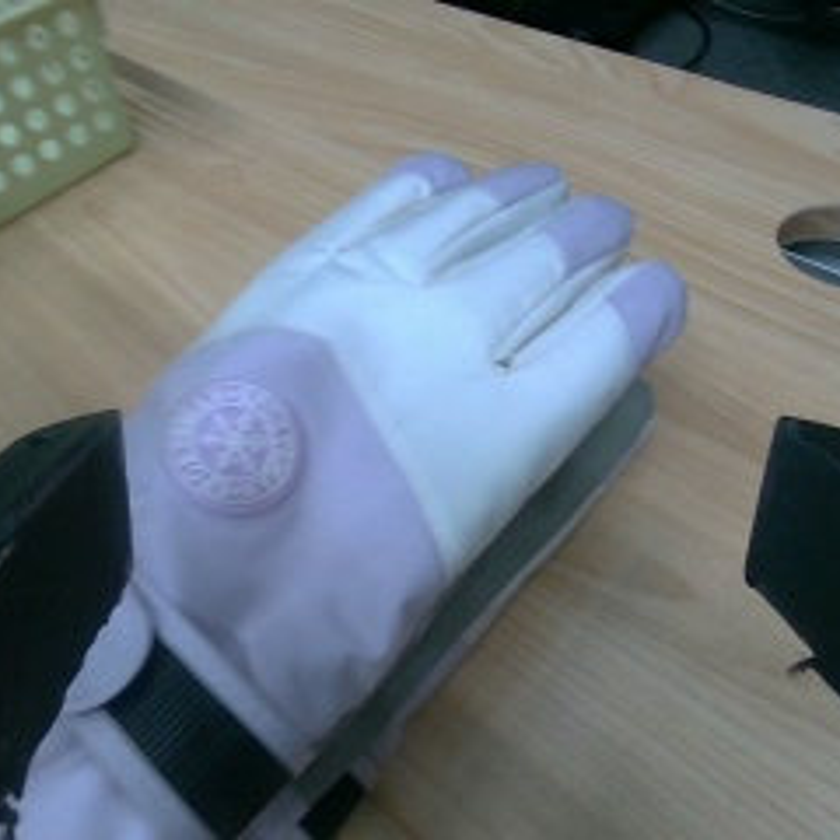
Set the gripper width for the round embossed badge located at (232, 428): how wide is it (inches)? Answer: 1.1 inches
